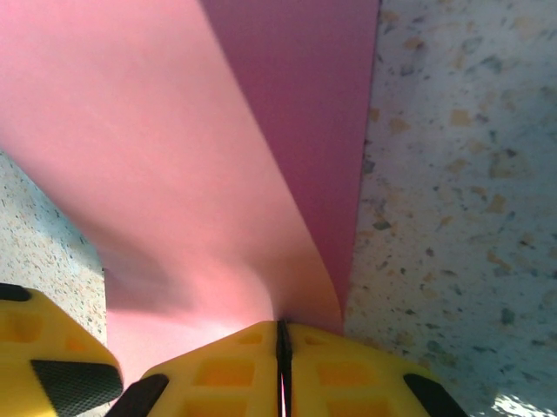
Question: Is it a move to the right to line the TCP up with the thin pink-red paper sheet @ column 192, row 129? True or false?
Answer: False.

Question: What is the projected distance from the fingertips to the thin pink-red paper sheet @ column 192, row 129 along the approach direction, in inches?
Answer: 0.4 inches.

